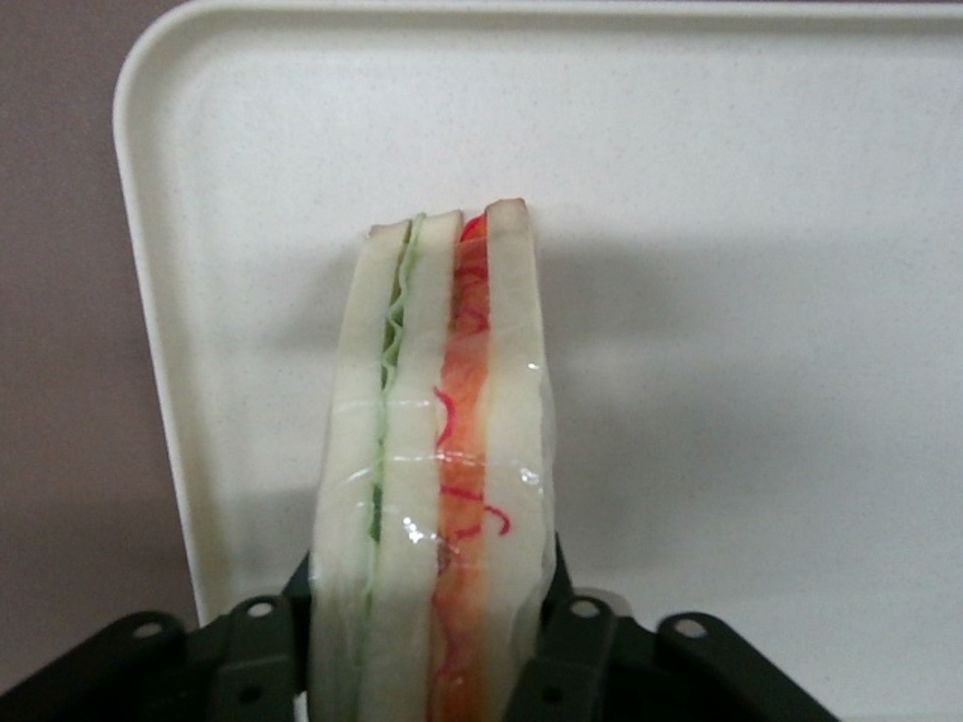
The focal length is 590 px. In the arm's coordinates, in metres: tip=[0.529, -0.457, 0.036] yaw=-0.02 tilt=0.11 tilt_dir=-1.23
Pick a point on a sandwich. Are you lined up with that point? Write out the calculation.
Sandwich: pixel (438, 498)
Spot straight below the gripper: (445, 496)
Error right in the image ≈ 0.002 m
Error up in the image ≈ 0.040 m
Image right, in the arm's axes = (cos(yaw), sin(yaw)) = (cos(-0.02), sin(-0.02)) = (1.000, -0.020)
Image up, in the arm's axes = (-sin(yaw), cos(yaw)) = (0.020, 1.000)
Move = error right × image right + error up × image up = 0.002 × (1.000, -0.020) + 0.040 × (0.020, 1.000) = (0.003, 0.040) m
Goal = tip + move = (0.529, -0.457) + (0.003, 0.040) = (0.532, -0.417) m
Distance to move = √(0.003² + 0.040²) = 0.040 m
Lined up (within 0.02 m)? 0.040 ≥ 0.02, so no
